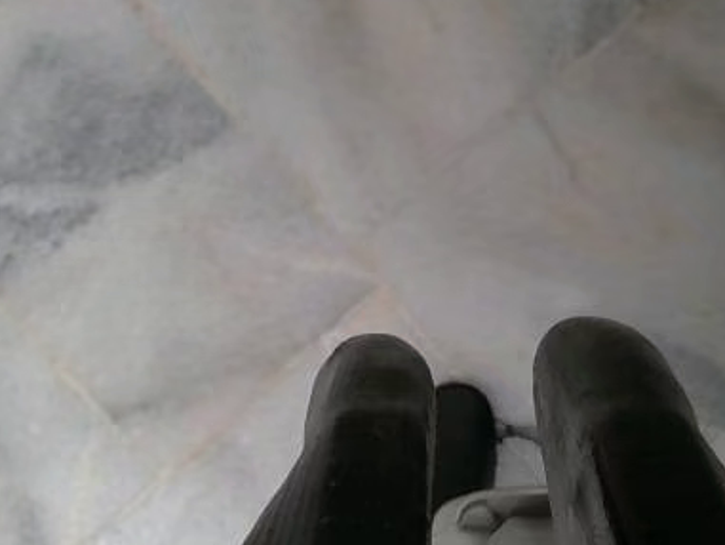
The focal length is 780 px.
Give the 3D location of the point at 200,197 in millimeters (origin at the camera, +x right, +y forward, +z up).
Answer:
(-133, 671, 62)

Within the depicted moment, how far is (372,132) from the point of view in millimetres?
658

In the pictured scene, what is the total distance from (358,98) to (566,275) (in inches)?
8.91

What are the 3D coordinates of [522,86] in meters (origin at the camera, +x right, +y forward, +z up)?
(0.133, 0.648, 0.153)

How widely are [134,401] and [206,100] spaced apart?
0.259m

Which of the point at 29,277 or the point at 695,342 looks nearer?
the point at 695,342

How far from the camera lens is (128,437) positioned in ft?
2.191

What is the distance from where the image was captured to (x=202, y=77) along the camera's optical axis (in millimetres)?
676

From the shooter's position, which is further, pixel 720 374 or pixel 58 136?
pixel 58 136

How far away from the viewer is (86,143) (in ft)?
2.243

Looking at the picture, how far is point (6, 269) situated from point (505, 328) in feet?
1.387

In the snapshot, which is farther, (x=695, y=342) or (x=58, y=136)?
(x=58, y=136)

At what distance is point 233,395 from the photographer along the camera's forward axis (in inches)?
25.98

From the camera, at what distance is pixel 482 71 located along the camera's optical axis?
0.652 meters

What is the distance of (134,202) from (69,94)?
0.106 m

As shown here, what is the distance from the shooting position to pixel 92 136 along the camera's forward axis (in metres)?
0.683

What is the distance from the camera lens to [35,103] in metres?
0.689

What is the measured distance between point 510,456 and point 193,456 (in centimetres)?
26.8

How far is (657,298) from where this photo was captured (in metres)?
0.625

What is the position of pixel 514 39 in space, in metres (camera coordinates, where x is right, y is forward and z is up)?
(0.127, 0.651, 0.193)

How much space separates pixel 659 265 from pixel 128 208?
0.446m
